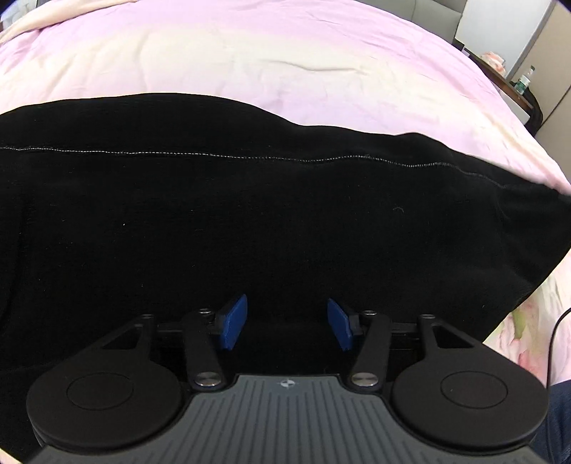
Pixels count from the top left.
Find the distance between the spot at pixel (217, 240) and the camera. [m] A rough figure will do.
About 0.15 m.
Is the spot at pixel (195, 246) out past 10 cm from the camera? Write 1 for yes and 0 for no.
1
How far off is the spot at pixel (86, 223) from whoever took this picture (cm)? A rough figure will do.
About 13 cm.
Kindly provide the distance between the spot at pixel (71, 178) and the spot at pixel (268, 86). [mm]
About 237 mm.
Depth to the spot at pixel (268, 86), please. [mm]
About 281 mm.
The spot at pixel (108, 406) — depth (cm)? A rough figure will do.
About 4 cm.
